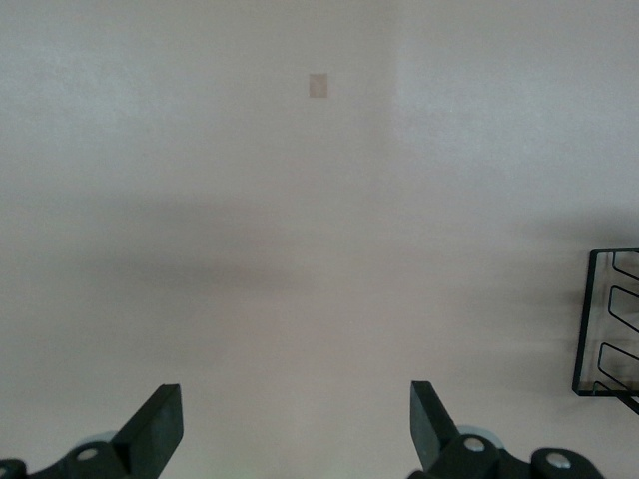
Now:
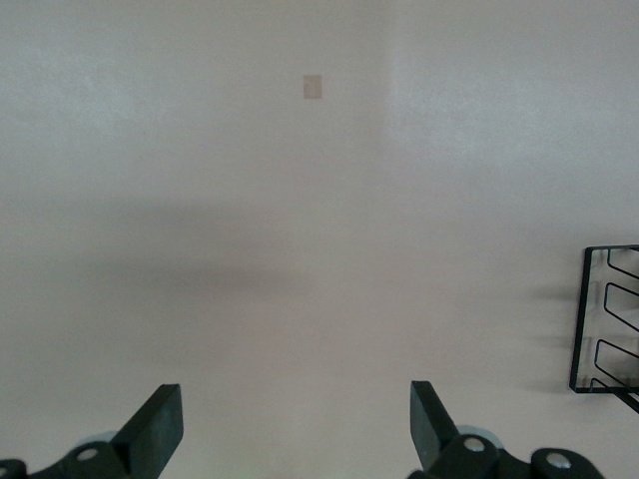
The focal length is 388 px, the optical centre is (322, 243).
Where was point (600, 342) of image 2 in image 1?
[604, 345]
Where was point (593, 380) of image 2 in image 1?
[596, 383]
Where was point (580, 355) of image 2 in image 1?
[583, 358]
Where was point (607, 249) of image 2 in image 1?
[612, 253]
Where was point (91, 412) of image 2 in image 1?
[92, 410]
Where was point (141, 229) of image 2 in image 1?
[144, 227]
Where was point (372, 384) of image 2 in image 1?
[375, 385]
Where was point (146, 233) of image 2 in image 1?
[149, 231]
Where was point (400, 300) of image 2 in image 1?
[404, 301]
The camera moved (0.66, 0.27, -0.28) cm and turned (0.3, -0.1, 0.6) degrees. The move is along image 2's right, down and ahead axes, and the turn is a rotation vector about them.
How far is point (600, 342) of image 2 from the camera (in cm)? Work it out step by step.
Match in image 1: (604, 345)
Lens distortion: small
Without the rotation = (604, 345) rotated by (-0.3, 0.1, -0.6) degrees = (606, 344)
Parallax in x = 606 - 600 = 6 px, too small to triangulate
Estimated depth ≈ 57.4 cm
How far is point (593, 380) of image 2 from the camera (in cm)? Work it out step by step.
Match in image 1: (596, 383)
Lens distortion: small
Without the rotation = (596, 383) rotated by (-0.3, 0.1, -0.6) degrees = (599, 383)
Parallax in x = 599 - 593 = 6 px, too small to triangulate
Estimated depth ≈ 58.4 cm
